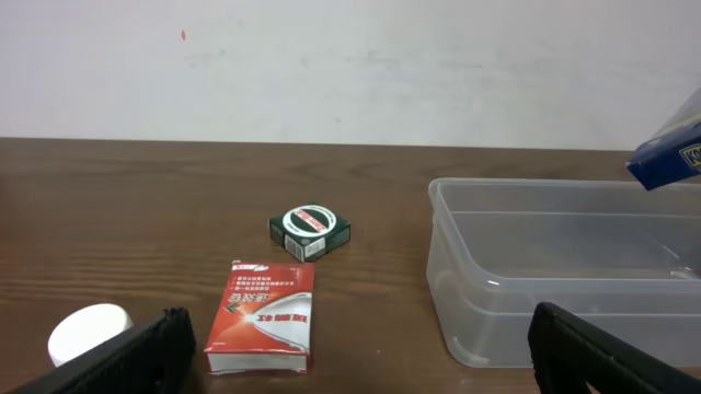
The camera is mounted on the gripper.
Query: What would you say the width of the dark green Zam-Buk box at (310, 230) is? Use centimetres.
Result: It's about 6.6 centimetres across.
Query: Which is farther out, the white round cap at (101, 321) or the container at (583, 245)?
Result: The container is farther.
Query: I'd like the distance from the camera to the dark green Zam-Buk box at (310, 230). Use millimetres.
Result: Depth: 363 millimetres.
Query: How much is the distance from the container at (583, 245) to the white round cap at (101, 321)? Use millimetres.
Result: Looks like 390 millimetres.
